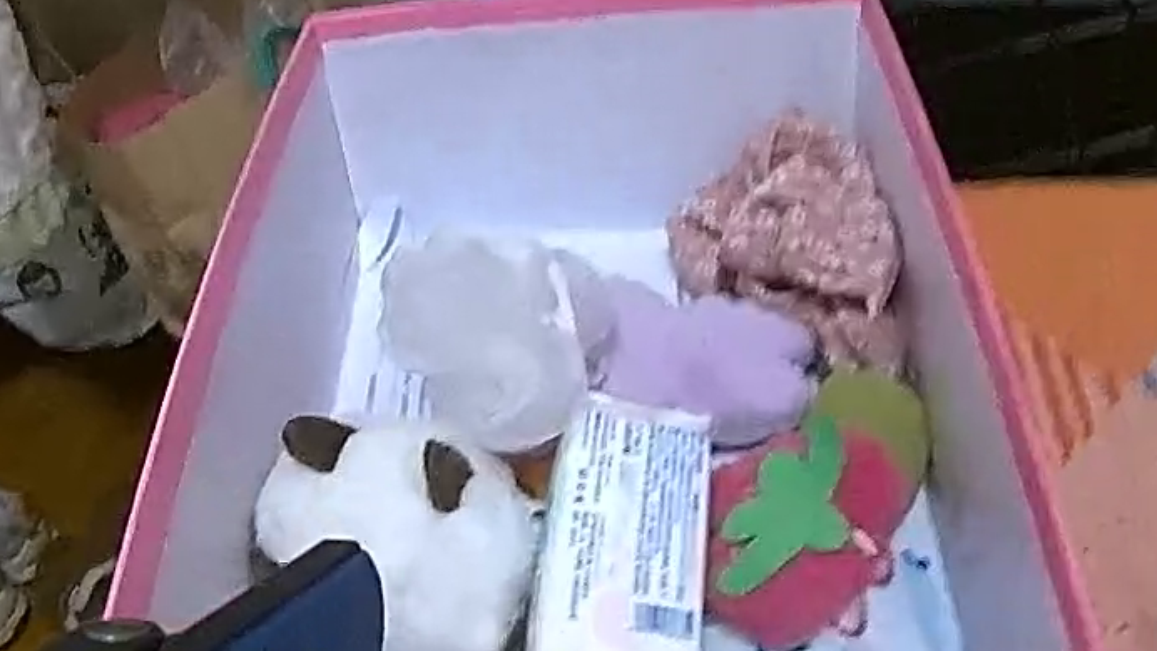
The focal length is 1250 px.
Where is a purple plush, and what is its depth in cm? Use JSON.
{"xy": [708, 343], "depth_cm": 39.6}
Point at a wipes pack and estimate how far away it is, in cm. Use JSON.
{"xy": [624, 553], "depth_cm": 30.9}
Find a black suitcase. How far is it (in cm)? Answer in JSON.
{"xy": [1075, 51], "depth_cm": 96.7}
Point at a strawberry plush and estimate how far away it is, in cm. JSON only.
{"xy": [808, 519], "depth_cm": 31.4}
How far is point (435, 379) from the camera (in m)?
0.314
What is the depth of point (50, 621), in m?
1.070
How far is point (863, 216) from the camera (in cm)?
40.0
